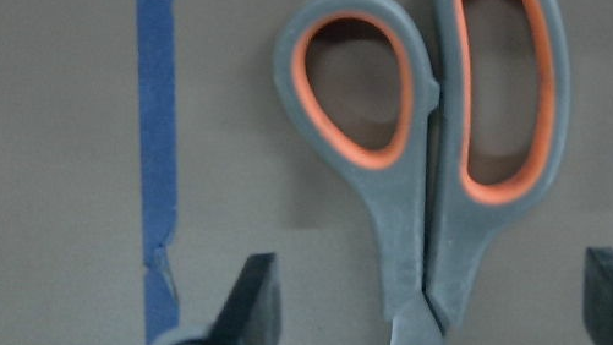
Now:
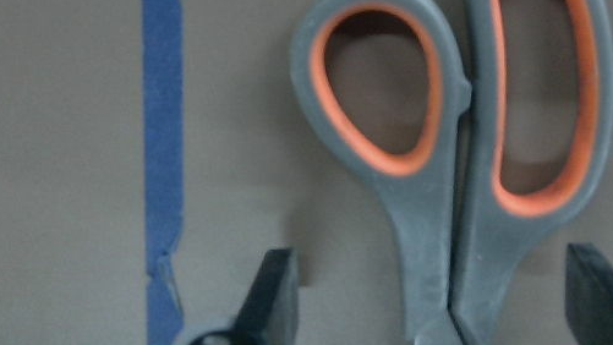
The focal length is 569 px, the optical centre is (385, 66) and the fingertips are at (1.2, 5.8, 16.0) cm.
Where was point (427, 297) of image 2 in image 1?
[403, 280]
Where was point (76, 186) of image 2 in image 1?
[77, 185]
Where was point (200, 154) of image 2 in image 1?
[191, 153]
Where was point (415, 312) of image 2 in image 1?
[392, 295]
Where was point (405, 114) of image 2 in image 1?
[380, 112]
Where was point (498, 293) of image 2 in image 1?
[468, 275]
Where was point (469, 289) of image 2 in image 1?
[441, 272]
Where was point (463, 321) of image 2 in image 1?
[436, 301]
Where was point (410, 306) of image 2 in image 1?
[388, 289]
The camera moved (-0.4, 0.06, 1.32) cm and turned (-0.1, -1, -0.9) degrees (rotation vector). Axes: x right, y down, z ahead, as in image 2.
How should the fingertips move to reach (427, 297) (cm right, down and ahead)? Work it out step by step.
Match in image 1: (403, 280)
Lens distortion: small
Without the rotation = (403, 280) rotated by (0.1, 1, 0.9) degrees = (410, 279)
Disparity in y = 279 - 297 = -18 px
Pixels from centre = 279 - 66 = 213 px
Depth = (focal length · move down - pixels from centre · move ahead) / disparity = (569 · 0.06 - 213 · 1.32) / (-18) = (34.14 - 281.16) / (-18) = -247.02 / (-18) = 13.7 cm
Right of the camera = (x - centre x) · depth / focal length = (427 - 385) · 13.7 / 569 = 1.0 cm
Down from the camera = (y - centre y) · depth / focal length = (297 - 66) · 13.7 / 569 = 5.6 cm
From the fingertips = (right, down, depth) - fingertips = (1.0, 5.6, 13.7) - (1.2, 5.8, 16.0) = (-0.2, -0.2, -2.3) cm
Would the fingertips close on that exact spot? yes
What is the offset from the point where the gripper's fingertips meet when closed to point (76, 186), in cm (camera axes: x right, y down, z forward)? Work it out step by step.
Match in image 1: (77, 185)
Lens distortion: small
Without the rotation = (77, 185) rotated by (0.1, 1, 0.9) degrees = (88, 178)
Disparity in x = 88 - 76 = 12 px
Pixels from centre = 88 - 385 = -297 px
Depth = (focal length · move right - pixels from centre · move ahead) / disparity = (569 · (-0.4) - (-297) · 1.32) / 12 = (-227.6 - (-392.04)) / 12 = 164.44 / 12 = 13.7 cm
Right of the camera = (x - centre x) · depth / focal length = (76 - 385) · 13.7 / 569 = -7.4 cm
Down from the camera = (y - centre y) · depth / focal length = (186 - 66) · 13.7 / 569 = 2.9 cm
From the fingertips = (right, down, depth) - fingertips = (-7.4, 2.9, 13.7) - (1.2, 5.8, 16.0) = (-8.6, -2.9, -2.3) cm
Would the fingertips close on that exact spot? no
